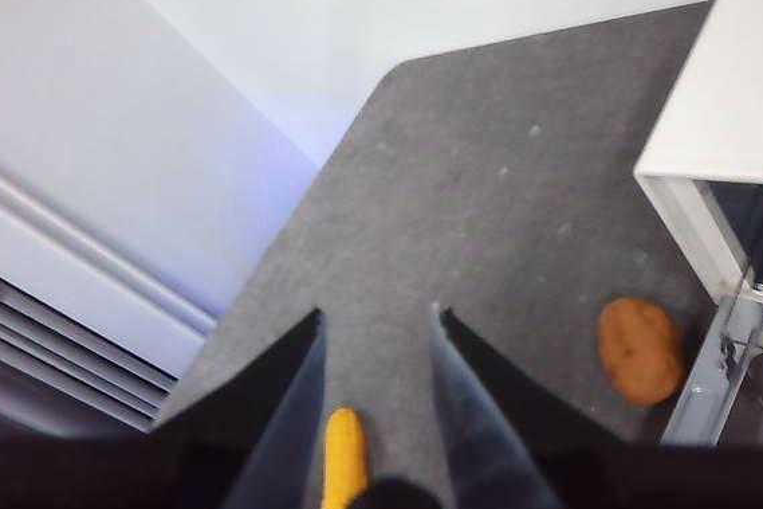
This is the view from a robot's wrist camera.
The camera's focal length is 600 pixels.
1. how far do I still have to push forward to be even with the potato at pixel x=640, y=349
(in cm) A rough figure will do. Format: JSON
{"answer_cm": 27}
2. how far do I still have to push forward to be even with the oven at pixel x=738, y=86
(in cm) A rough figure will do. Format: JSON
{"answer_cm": 25}
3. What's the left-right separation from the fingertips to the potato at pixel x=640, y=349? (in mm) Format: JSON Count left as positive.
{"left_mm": -194}
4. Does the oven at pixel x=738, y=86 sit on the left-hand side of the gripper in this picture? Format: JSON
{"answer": false}
